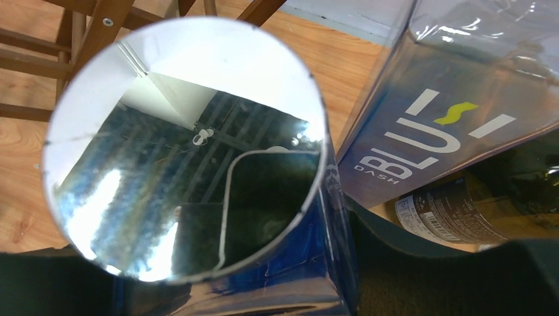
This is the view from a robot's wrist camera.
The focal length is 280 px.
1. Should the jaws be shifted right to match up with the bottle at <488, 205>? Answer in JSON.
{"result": true}
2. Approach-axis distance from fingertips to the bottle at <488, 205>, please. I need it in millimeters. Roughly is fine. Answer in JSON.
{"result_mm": 6}
